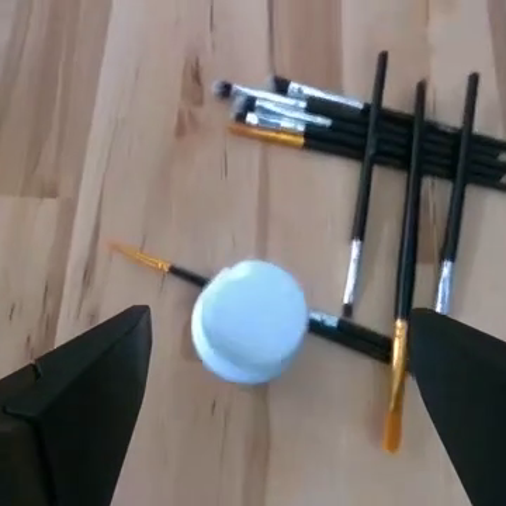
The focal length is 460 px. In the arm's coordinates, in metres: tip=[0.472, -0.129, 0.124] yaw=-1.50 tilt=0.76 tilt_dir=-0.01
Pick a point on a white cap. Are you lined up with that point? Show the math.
White cap: pixel (250, 311)
Going straight down, the gripper lands at: (280, 337)
Offset right in the picture ≈ -0.008 m
Offset up in the picture ≈ 0.007 m
Picture right, in the arm's axes = (cos(yaw), sin(yaw)) = (cos(-1.50), sin(-1.50)) = (0.071, -0.997)
Picture up, in the arm's axes = (-sin(yaw), cos(yaw)) = (0.997, 0.071)
Move = offset right · picture right + offset up · picture up = -0.008 · (0.071, -0.997) + 0.007 · (0.997, 0.071) = (0.006, 0.008) m
Target = tip + move = (0.472, -0.129) + (0.006, 0.008) = (0.478, -0.121) m
Distance to move = √(0.006² + 0.008²) = 0.010 m
Lined up (within 0.02 m)? 0.010 < 0.02, so yes
